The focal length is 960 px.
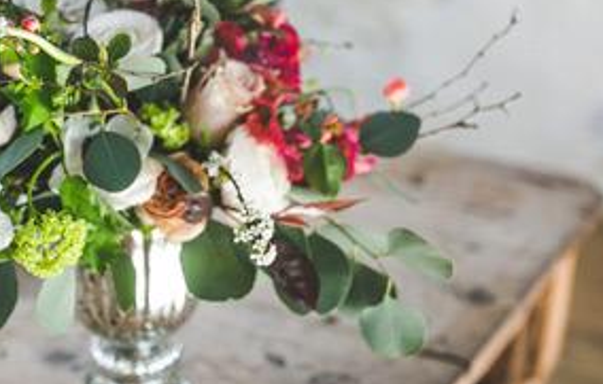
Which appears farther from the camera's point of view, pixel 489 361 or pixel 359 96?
pixel 359 96

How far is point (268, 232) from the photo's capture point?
26.0 inches

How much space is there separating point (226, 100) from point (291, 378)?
1.29 feet

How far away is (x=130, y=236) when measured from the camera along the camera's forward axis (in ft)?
2.51

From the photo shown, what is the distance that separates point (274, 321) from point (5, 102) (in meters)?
0.45

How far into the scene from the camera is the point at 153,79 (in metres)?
0.65

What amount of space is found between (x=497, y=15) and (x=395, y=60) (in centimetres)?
32

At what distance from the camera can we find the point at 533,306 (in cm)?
128

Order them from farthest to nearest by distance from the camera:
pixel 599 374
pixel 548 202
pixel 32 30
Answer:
pixel 599 374, pixel 548 202, pixel 32 30

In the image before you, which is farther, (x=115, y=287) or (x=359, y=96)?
(x=359, y=96)

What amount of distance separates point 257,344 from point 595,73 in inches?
70.7

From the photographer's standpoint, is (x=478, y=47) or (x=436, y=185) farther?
(x=478, y=47)

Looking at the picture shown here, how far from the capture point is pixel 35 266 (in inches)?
26.3

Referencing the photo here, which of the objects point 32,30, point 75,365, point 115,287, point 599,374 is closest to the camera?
point 32,30

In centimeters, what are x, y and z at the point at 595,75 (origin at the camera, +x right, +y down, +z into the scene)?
(76, -31, 256)

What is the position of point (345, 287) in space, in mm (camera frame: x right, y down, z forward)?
(32, 71, 735)

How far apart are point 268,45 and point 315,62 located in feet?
7.54

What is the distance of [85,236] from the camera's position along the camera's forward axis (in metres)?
0.70

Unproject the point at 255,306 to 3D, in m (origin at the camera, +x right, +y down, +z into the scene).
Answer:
(-0.05, 0.13, 1.09)

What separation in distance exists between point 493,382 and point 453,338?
1.01 feet

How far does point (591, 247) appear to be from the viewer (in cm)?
253

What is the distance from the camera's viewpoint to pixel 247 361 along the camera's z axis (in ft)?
3.26

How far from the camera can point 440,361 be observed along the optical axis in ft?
3.25
